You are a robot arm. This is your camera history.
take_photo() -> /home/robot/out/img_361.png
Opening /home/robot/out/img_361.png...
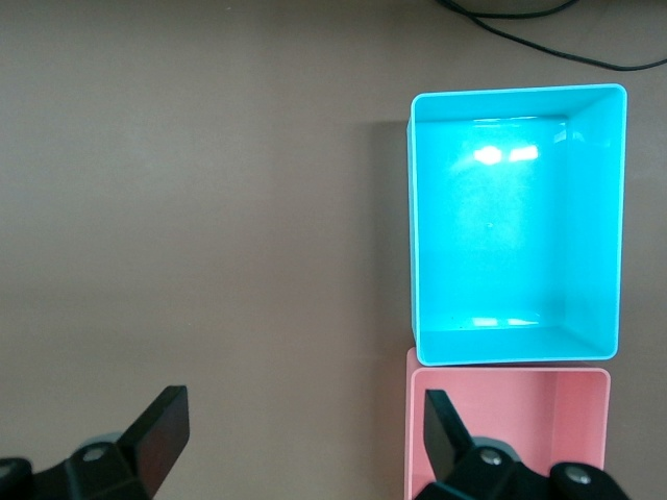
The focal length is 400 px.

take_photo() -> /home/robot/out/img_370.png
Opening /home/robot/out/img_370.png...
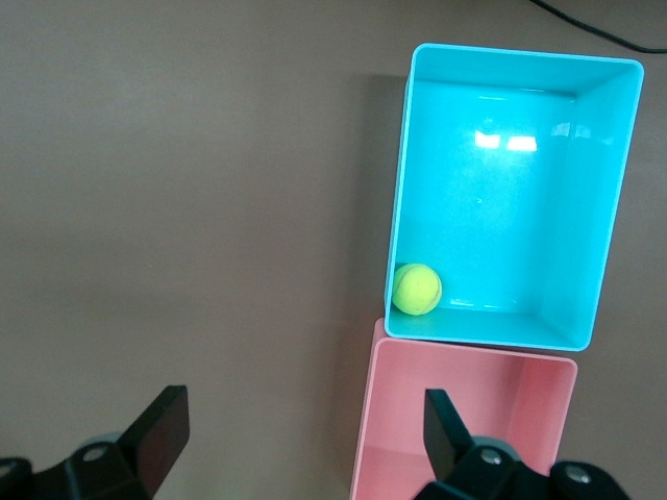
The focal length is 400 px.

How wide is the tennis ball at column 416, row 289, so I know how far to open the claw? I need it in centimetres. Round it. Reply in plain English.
Approximately 6 centimeters.
